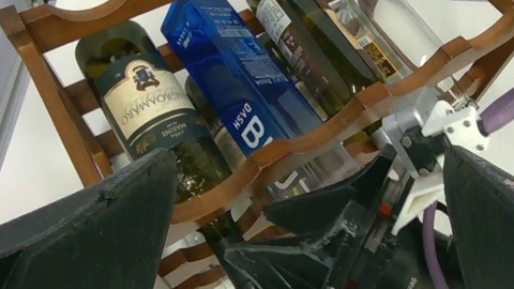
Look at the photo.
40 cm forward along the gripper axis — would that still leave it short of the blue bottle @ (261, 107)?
no
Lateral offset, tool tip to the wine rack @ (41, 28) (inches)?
left: 8.2 in
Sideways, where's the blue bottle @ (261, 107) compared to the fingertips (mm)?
left: 44 mm
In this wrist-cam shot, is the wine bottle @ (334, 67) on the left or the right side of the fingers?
right
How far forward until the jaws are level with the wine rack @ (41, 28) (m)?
0.188 m
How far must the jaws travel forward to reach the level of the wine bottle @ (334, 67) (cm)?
23.3 cm
